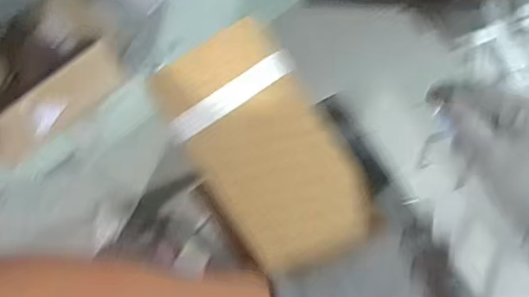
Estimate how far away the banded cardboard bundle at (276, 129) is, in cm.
41.6
